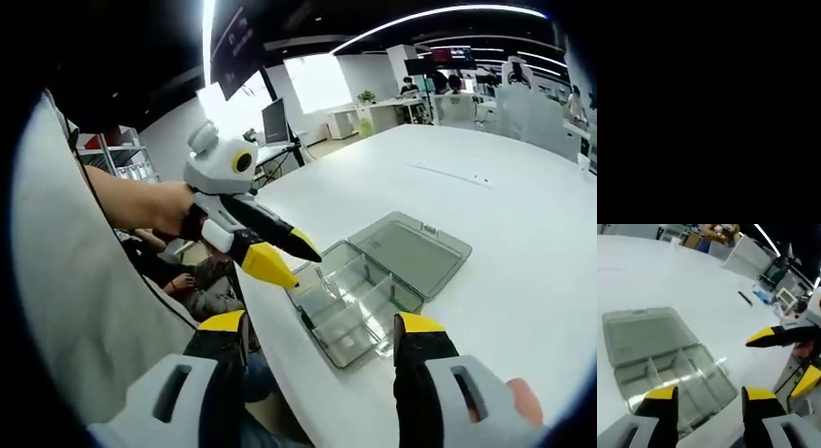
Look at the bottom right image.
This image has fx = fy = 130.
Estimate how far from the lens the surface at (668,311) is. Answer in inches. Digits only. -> 11.4
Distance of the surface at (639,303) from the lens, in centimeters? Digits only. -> 29.0
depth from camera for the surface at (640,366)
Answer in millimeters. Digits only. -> 171
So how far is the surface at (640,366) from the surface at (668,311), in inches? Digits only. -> 6.1
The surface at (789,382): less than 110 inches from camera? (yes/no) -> Yes
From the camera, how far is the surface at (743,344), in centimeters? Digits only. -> 39.8
